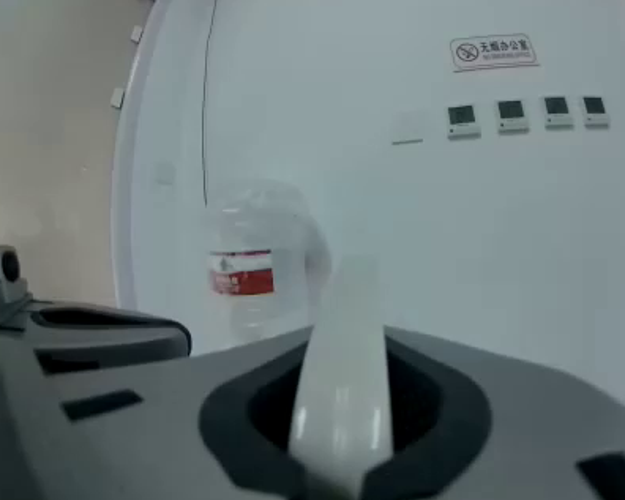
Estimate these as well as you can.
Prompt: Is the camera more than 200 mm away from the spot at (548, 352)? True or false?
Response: true

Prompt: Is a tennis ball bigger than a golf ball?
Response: Yes, a tennis ball is bigger, at about 6.7 cm across compared with about 4.3 cm for a golf ball.

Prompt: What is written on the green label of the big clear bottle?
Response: The label on the big clear bottle is red and white, not green, and its writing is too blurry to read.

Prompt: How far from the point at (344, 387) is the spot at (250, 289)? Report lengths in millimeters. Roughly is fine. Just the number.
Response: 515

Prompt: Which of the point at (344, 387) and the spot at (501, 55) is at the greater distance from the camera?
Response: spot at (501, 55)

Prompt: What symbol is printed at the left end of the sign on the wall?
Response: It is a round no-smoking symbol, with a line crossing out a cigarette.

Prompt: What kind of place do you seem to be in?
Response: You seem to be indoors, in an office-like room with a plain white wall.

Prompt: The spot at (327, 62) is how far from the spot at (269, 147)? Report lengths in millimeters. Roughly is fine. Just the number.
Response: 360

